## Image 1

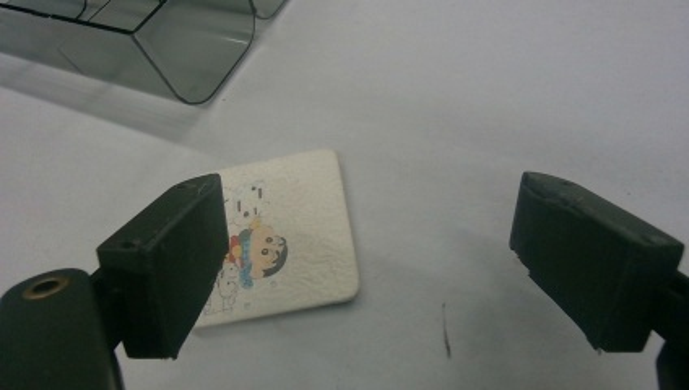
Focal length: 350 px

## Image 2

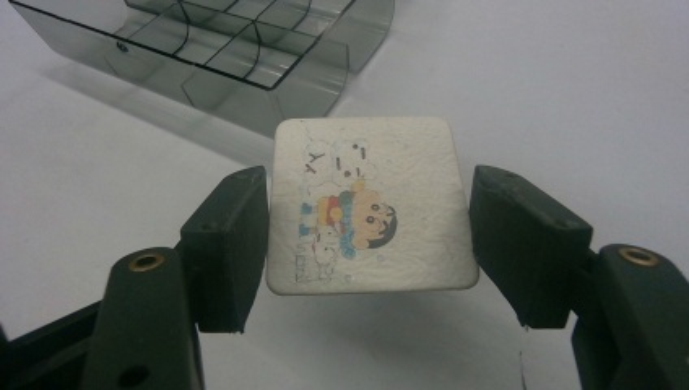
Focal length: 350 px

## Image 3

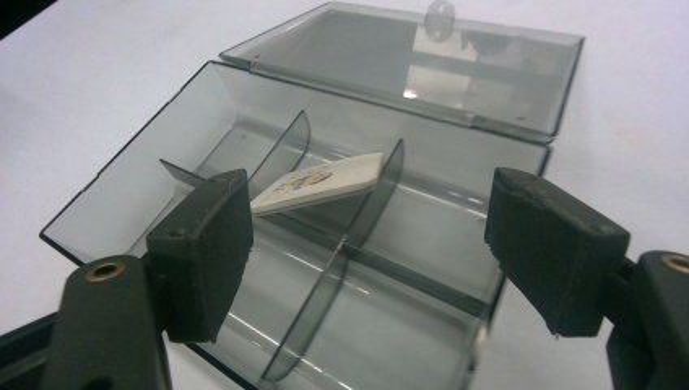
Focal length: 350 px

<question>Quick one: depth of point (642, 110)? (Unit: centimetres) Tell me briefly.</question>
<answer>Maybe 18.2 centimeters.</answer>
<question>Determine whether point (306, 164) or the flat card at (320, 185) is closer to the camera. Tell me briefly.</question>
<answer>Pretty sure it's the flat card at (320, 185).</answer>
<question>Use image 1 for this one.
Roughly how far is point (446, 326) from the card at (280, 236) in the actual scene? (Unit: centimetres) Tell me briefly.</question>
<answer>It comes to 6.3 centimeters.</answer>
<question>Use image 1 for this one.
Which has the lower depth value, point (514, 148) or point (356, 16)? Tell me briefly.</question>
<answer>Should be point (514, 148).</answer>
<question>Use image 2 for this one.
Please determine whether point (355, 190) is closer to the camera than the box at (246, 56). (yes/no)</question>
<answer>Yes</answer>
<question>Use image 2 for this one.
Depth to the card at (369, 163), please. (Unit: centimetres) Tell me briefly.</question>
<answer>Close to 10.1 centimeters.</answer>
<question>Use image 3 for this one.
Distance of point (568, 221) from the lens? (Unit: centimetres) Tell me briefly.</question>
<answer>The camera is 7.3 centimeters from point (568, 221).</answer>
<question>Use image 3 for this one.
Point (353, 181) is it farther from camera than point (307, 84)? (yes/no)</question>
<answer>No</answer>
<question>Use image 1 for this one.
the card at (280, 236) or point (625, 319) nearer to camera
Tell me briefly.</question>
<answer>Point (625, 319), by the look of it.</answer>
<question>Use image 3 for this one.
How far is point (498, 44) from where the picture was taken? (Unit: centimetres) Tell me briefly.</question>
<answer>The camera is 22.6 centimeters from point (498, 44).</answer>
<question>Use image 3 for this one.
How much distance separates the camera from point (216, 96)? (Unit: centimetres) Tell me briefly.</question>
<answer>Around 20.9 centimeters.</answer>
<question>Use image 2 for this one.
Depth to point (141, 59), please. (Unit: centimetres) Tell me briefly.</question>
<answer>It's about 17.3 centimeters away.</answer>
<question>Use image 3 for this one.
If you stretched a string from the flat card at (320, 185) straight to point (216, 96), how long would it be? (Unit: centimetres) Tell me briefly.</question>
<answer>Somewhere around 10.6 centimeters.</answer>
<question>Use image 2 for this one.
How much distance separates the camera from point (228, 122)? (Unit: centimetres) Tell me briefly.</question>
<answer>Roughly 19.5 centimeters.</answer>
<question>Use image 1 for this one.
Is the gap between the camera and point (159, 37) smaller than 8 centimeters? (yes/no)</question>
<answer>No</answer>
